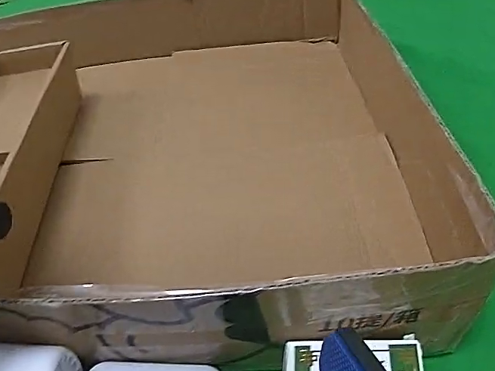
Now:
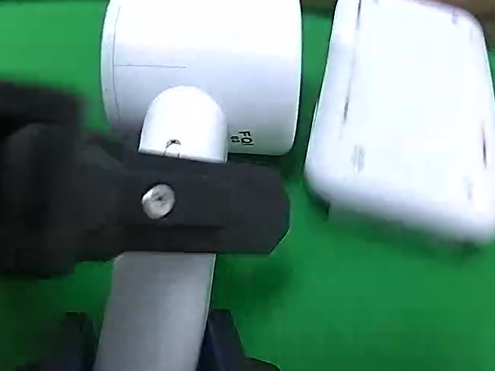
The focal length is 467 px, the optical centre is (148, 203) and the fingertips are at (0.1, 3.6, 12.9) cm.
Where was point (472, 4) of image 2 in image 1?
[220, 356]
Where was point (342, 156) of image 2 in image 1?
out of view
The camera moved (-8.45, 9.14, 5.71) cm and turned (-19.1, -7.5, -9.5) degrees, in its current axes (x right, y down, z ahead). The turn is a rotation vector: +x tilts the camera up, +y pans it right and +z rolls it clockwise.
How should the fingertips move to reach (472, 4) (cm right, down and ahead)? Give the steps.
In image 1: (220, 356)
Lens distortion: too large to triangulate
Depth by eye ≈ 14.9 cm
Right of the camera ≈ 13.8 cm
Down from the camera ≈ -8.5 cm
Offset = (right, down, depth) − fingertips = (13.8, -8.5, 14.9) − (0.1, 3.6, 12.9) = (13.7, -12.1, 2.0) cm
Between the fingers? no
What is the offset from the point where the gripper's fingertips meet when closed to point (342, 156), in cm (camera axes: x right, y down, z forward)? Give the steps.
In image 1: out of view, so can't triangulate
Depth by eye ≈ 12.8 cm
Right of the camera ≈ 5.7 cm
Down from the camera ≈ -1.4 cm
Offset = (right, down, depth) − fingertips = (5.7, -1.4, 12.8) − (0.1, 3.6, 12.9) = (5.6, -5.0, -0.1) cm
Between the fingers? no
